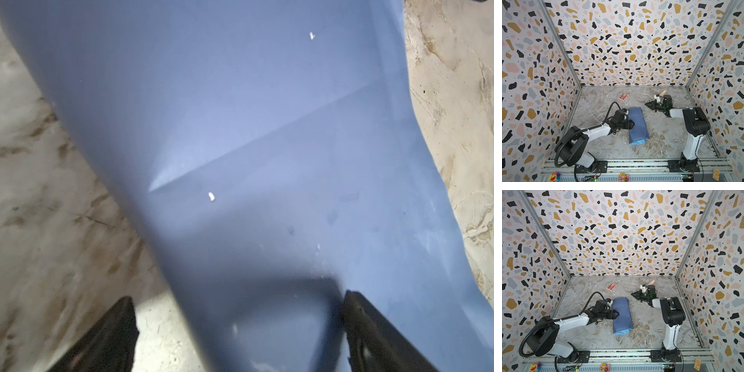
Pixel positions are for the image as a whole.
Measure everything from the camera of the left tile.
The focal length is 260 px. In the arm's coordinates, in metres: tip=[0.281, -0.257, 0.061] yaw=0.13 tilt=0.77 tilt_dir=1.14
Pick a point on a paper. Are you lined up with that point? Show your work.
Paper: pixel (236, 99)
Spot straight below the gripper: (238, 315)
Gap right in the picture ≈ -0.015 m
Gap up in the picture ≈ 0.063 m
Picture right, in the arm's axes = (cos(yaw), sin(yaw)) = (cos(0.13), sin(0.13)) = (0.992, 0.130)
Picture up, in the arm's axes = (-sin(yaw), cos(yaw)) = (-0.130, 0.992)
Move = gap right * picture right + gap up * picture up = -0.015 * (0.992, 0.130) + 0.063 * (-0.130, 0.992) = (-0.023, 0.061) m
Target = tip + move = (0.281, -0.257) + (-0.023, 0.061) = (0.258, -0.196) m
Length of the move = sqrt((-0.023)^2 + 0.061^2) = 0.065 m
Lined up (within 0.02 m)? 0.065 >= 0.02, so no
